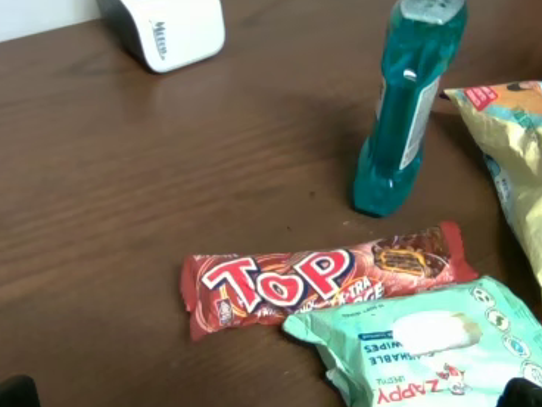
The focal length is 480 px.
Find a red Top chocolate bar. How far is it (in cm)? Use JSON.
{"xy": [242, 291], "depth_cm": 25.8}
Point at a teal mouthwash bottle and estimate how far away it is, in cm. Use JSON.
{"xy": [429, 12], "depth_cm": 23.5}
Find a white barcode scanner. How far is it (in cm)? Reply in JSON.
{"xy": [161, 5], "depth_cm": 41.7}
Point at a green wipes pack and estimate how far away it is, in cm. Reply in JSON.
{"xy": [426, 351], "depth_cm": 21.9}
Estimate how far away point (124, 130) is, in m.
0.389
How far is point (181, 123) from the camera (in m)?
0.397
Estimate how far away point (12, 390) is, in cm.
9.3
